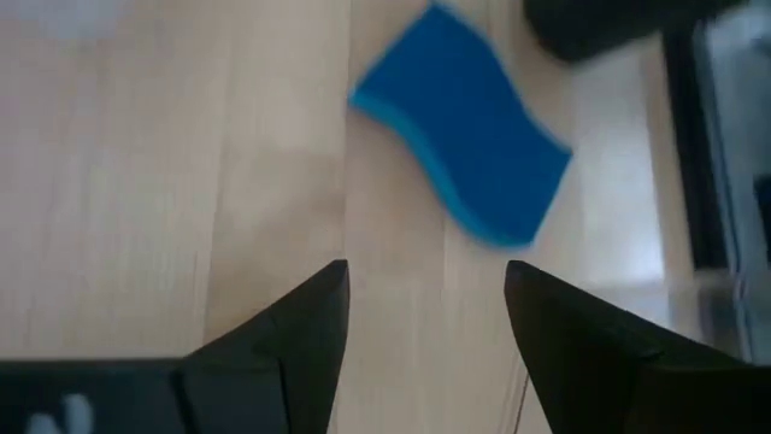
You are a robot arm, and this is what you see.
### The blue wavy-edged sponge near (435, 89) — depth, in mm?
I'd estimate 182 millimetres.

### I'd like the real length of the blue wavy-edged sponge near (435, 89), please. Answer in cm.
Roughly 11 centimetres.

